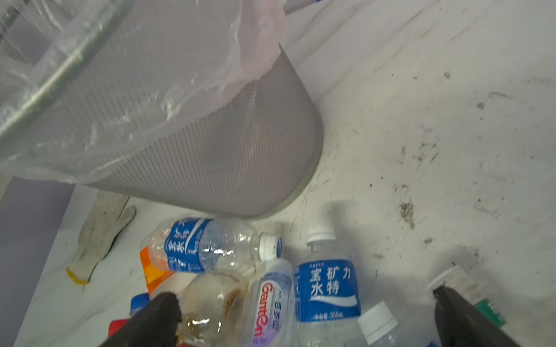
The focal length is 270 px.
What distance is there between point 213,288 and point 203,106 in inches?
8.64

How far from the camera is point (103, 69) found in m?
0.144

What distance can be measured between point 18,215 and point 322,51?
73.0 centimetres

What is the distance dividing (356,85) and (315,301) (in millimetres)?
270

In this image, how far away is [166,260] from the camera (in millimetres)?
360

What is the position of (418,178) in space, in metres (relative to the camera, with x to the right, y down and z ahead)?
(0.161, 0.004, 0.294)

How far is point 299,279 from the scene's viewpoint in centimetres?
27.7

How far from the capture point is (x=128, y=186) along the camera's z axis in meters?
0.235

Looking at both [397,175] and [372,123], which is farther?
[372,123]

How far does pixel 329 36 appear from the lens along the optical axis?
436mm

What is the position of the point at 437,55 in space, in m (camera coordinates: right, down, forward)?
(0.210, -0.145, 0.324)

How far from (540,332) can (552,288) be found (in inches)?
1.39

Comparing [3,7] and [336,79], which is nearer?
[3,7]

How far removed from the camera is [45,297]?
2.000 ft

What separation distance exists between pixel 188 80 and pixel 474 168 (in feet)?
0.935

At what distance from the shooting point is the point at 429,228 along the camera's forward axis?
0.900 feet

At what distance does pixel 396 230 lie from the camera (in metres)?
0.292

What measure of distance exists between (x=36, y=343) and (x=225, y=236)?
1.616 ft

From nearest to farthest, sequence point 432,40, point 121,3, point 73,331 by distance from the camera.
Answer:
point 121,3 < point 432,40 < point 73,331

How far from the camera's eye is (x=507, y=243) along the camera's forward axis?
9.31 inches

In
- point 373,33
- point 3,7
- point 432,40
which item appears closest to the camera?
point 3,7

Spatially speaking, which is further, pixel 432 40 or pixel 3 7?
pixel 432 40

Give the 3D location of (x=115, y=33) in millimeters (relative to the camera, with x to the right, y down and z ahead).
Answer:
(-81, -66, 138)
